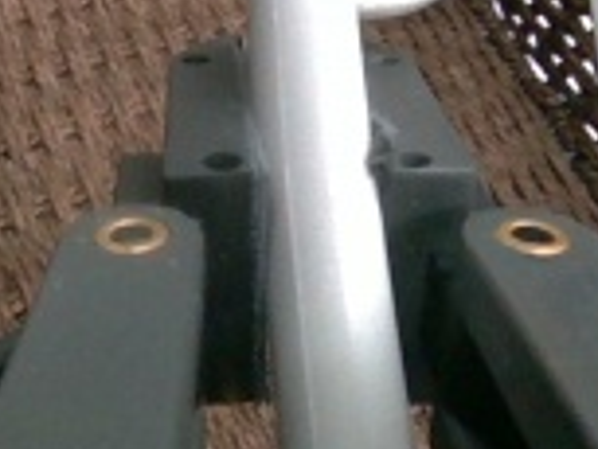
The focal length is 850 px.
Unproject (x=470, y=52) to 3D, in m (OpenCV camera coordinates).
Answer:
(0.068, -0.069, 0.343)

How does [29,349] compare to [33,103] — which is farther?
[33,103]

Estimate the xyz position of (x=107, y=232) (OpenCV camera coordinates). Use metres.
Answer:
(-0.019, 0.001, 0.081)

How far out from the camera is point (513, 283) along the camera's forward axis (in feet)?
0.250

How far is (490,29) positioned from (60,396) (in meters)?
0.318

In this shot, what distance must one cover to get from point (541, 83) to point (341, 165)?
0.269 m

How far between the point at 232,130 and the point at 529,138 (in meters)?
0.255

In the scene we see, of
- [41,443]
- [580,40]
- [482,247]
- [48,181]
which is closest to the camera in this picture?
[41,443]

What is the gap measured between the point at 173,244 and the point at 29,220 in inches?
7.41

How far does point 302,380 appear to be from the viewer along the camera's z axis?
0.082 meters

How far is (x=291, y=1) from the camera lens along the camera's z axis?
95 millimetres

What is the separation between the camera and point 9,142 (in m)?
0.264

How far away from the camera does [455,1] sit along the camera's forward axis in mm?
356

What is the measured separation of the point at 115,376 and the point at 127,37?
25.3cm

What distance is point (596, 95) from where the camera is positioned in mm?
316

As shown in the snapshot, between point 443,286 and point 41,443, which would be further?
point 443,286

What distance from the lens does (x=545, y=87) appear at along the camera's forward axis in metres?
0.336

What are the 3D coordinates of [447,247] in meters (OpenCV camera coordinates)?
(0.015, 0.002, 0.089)

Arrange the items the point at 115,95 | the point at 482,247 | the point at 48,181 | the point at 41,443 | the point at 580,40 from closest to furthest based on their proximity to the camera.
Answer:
1. the point at 41,443
2. the point at 482,247
3. the point at 48,181
4. the point at 115,95
5. the point at 580,40

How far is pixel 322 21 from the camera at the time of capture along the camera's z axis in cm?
9.4

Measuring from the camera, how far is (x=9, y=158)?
0.861ft

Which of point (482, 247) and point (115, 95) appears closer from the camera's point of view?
point (482, 247)
